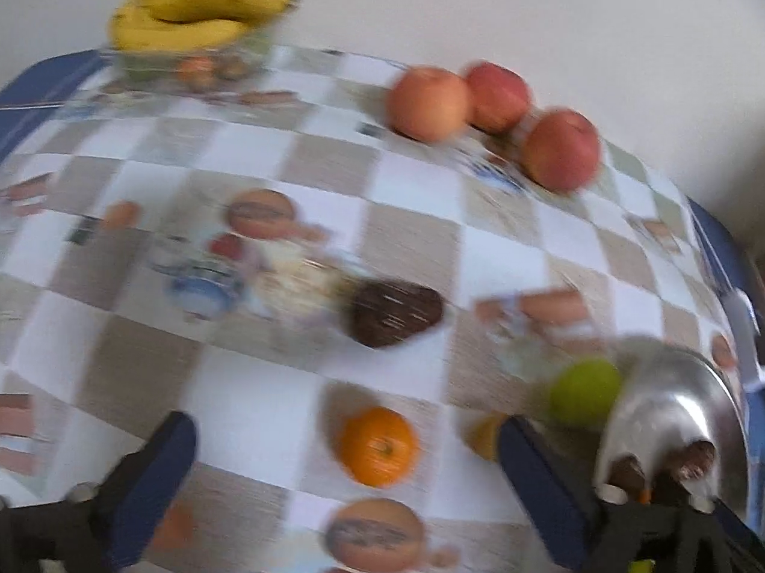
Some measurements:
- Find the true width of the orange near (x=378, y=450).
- About 0.034 metres
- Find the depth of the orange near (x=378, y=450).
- About 0.148 metres
